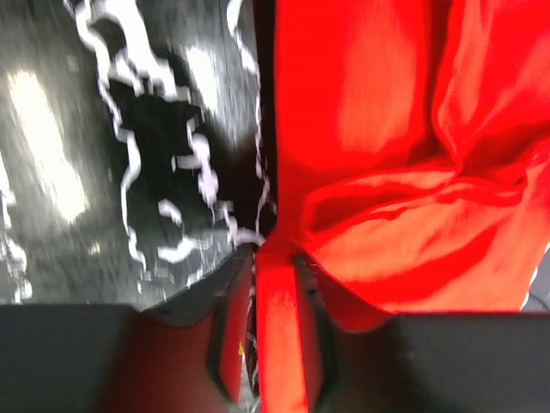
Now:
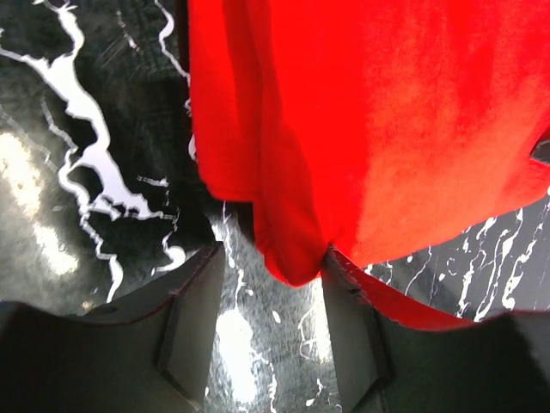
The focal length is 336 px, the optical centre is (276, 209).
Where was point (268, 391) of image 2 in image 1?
hidden
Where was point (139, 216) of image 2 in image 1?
[164, 93]
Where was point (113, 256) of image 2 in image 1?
[132, 138]
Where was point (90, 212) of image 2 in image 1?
[110, 77]
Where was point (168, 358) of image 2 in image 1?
on the gripper
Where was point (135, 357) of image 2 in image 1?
on the gripper
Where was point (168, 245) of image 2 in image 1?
[193, 136]
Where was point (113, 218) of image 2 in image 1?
[136, 90]
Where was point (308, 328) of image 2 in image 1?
hidden
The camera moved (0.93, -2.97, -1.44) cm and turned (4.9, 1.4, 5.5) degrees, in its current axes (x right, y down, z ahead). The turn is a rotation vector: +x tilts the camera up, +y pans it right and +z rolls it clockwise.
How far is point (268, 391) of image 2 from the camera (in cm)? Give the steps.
In image 1: hidden, so can't triangulate
Depth ~ 21.5 cm
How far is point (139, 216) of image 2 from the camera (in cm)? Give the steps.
In image 1: (164, 93)
Lens distortion: small
Corrected for the turn = (164, 93) rotated by (-4.9, -1.4, -5.5) degrees = (149, 135)
Parallax in y = 135 - 216 = -81 px
Pixels from centre = 135 - 209 = -74 px
Depth = (focal length * move down - pixels from centre * move ahead) / parallax = (336 * (-2.97) - (-74) * (-1.44)) / (-81) = (-997.92 - 106.56) / (-81) = -1104.48 / (-81) = 13.6 cm
